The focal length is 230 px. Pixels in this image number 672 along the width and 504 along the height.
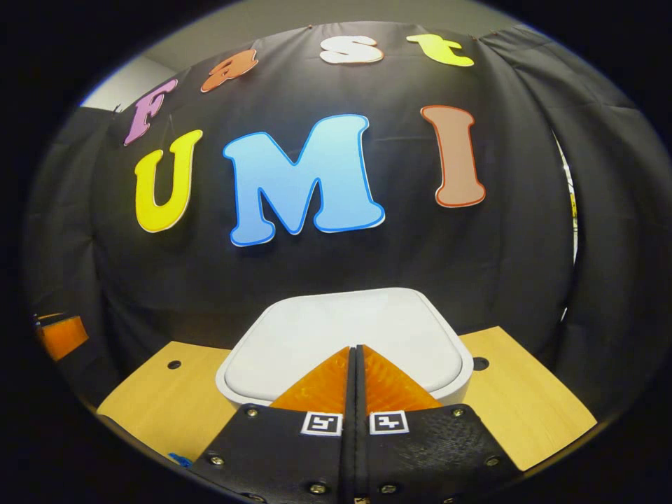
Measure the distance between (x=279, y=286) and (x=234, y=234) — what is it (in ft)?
0.572

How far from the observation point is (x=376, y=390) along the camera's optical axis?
0.089m

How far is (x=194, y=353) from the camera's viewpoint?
559 mm

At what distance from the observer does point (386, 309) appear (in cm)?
23.7

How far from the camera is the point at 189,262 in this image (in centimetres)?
51.8

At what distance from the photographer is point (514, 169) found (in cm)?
39.4

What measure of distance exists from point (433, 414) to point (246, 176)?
52.4 cm

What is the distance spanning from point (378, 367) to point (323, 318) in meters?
0.127

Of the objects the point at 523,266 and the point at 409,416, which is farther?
the point at 523,266

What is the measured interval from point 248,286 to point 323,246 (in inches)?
8.71

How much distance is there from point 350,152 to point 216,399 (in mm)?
699

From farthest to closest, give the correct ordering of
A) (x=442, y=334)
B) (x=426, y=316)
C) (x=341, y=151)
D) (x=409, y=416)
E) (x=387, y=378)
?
(x=341, y=151)
(x=426, y=316)
(x=442, y=334)
(x=387, y=378)
(x=409, y=416)

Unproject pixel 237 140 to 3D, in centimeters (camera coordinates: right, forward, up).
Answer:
(-24.1, 43.7, 30.2)

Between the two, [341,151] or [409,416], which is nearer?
[409,416]

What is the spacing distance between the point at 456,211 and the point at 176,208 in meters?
0.697

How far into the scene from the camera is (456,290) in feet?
1.620

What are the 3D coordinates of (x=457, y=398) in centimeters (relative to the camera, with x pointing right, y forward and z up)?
(7.9, 10.3, -11.3)

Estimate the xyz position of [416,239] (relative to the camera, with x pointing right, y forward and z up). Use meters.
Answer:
(0.175, 0.468, 0.031)

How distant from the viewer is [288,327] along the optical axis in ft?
0.703

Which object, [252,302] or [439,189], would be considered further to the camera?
[252,302]

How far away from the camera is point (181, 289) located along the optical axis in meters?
0.543

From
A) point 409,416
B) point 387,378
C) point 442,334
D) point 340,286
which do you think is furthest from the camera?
point 340,286

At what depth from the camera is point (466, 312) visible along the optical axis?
506 millimetres
